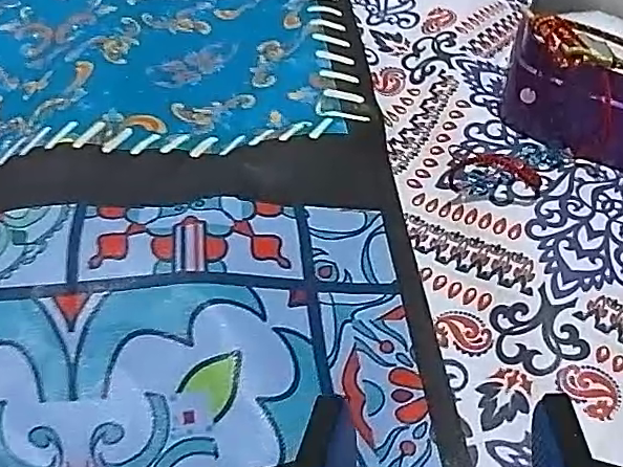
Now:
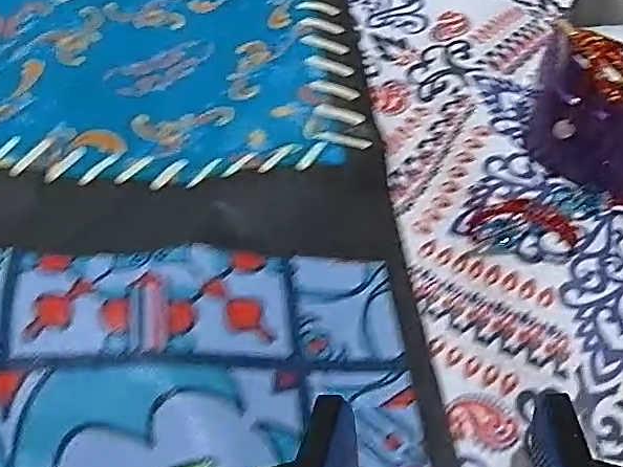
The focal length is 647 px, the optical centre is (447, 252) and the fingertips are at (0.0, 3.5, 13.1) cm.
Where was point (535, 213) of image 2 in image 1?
[506, 165]
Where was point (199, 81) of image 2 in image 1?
[226, 74]
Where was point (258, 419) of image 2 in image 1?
[276, 325]
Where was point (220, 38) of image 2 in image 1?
[242, 39]
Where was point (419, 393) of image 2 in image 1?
[409, 311]
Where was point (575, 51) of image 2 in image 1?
[534, 31]
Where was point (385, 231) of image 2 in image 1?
[383, 187]
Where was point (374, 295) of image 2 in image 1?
[373, 235]
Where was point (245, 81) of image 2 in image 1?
[265, 72]
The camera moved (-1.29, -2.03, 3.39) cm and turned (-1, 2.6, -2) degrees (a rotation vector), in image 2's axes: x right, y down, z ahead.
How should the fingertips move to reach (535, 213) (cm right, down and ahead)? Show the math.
Match in image 1: (506, 165)
Lens distortion: small
With the camera's turn undone = (506, 165) rotated by (1, -2.6, 2) degrees = (480, 155)
Disparity in y = 155 − 213 = -58 px
Pixels from centre = 155 − 252 = -97 px
Depth = (focal length × move down − pixels from centre × move ahead) / disparity = (647 × (-2.03) − (-97) × 3.39) / (-58) = (-1313.41 − (-328.83)) / (-58) = -984.58 / (-58) = 17.0 cm
Right of the camera = (x − centre x) × depth / focal length = (535 − 447) × 17.0 / 647 = 2.3 cm
Down from the camera = (y − centre y) × depth / focal length = (213 − 252) × 17.0 / 647 = -1.0 cm
From the fingertips = (right, down, depth) − fingertips = (2.3, -1.0, 17.0) − (0.0, 3.5, 13.1) = (2.3, -4.5, 3.9) cm
Between the fingers? no
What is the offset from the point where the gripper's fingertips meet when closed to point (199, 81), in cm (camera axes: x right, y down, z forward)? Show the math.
Match in image 1: (226, 74)
Lens distortion: large, but it mostly cancels out here
With the camera's turn undone = (226, 74) rotated by (1, -2.6, 2) degrees = (198, 50)
Disparity in y = 50 − 81 = -31 px
Pixels from centre = 50 − 252 = -202 px
Depth = (focal length × move down − pixels from centre × move ahead) / disparity = (647 × (-2.03) − (-202) × 3.39) / (-31) = (-1313.41 − (-684.78)) / (-31) = -628.63 / (-31) = 20.3 cm
Right of the camera ≈ -8.4 cm
Down from the camera ≈ -5.8 cm
From the fingertips = (right, down, depth) − fingertips = (-8.4, -5.8, 20.3) − (0.0, 3.5, 13.1) = (-8.4, -9.3, 7.2) cm
Between the fingers? no
